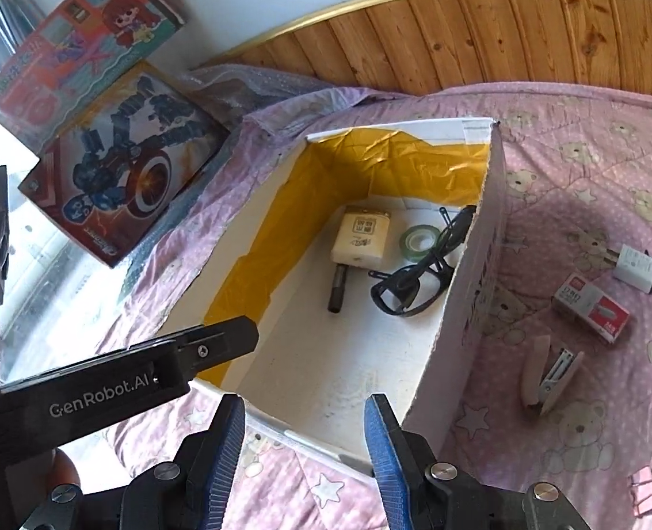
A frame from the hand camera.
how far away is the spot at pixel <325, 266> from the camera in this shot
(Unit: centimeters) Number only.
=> 42.0
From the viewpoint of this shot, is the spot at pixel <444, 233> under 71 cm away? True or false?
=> true
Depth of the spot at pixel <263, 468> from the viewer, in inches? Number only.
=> 10.8
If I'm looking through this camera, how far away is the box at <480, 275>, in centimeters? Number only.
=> 23.4
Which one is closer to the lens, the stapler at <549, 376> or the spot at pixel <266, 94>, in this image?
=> stapler at <549, 376>
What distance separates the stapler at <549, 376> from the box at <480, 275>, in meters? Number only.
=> 0.093
